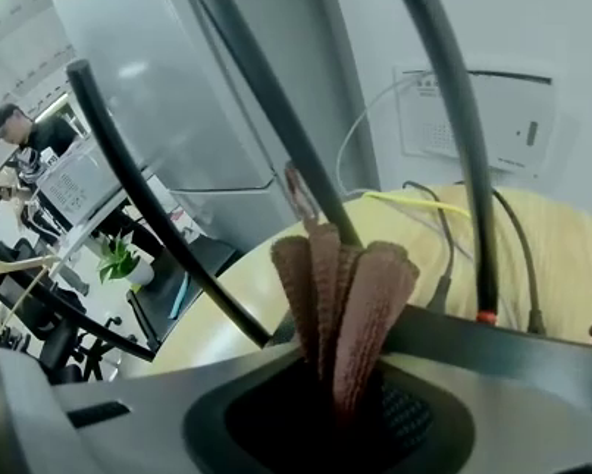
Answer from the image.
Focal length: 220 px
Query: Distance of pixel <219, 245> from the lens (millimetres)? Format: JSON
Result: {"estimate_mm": 733}
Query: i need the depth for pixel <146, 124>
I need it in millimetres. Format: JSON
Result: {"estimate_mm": 481}
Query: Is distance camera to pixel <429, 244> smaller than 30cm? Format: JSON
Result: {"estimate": true}
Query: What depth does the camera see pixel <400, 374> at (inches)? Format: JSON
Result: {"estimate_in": 2.6}
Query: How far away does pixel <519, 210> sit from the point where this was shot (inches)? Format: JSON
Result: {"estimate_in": 6.2}
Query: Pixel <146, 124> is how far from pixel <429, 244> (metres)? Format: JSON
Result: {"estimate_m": 0.655}
